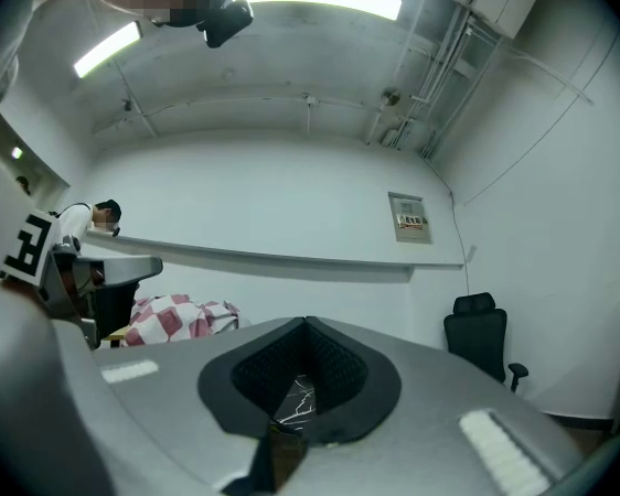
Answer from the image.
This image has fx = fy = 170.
how far away is point (x=418, y=142) from the camera in this shot
Tell me briefly.
=> From where the picture was taken, point (x=418, y=142) is about 1.66 m away.
How far away does point (x=340, y=209) sit from the point where this was shot? Tell me briefly.
=> The distance between the lens and point (x=340, y=209) is 1.39 m.
If I'm looking through this camera, how far away is point (x=441, y=169)? Tell me briefly.
=> In this image, the depth of point (x=441, y=169) is roughly 1.63 m.
depth from camera for point (x=395, y=138)
Tell me briefly.
=> The distance from the camera to point (x=395, y=138) is 1.64 m.
Is point (x=311, y=230) in excess of 1.7 m from the lens? (Y/N)
=> N.
Of point (x=194, y=319) and point (x=280, y=200), is the latter farther from the camera? (Y/N)
=> Y.
